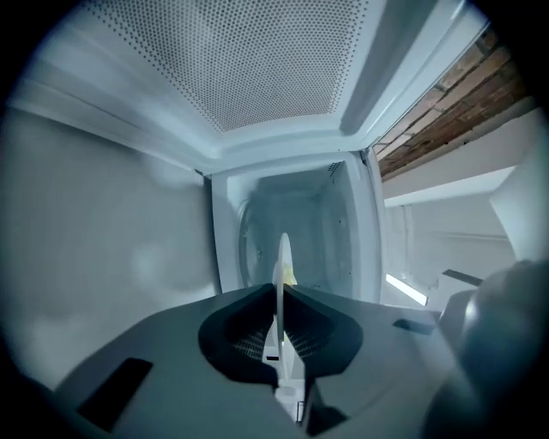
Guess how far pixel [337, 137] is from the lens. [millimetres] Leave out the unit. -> 129
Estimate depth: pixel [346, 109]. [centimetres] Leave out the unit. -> 8.7
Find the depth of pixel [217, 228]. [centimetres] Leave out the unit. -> 19.8
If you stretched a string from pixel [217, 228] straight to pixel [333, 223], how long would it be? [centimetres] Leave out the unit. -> 27.2
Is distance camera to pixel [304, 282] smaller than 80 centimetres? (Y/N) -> Y
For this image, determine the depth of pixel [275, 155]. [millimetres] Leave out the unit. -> 167
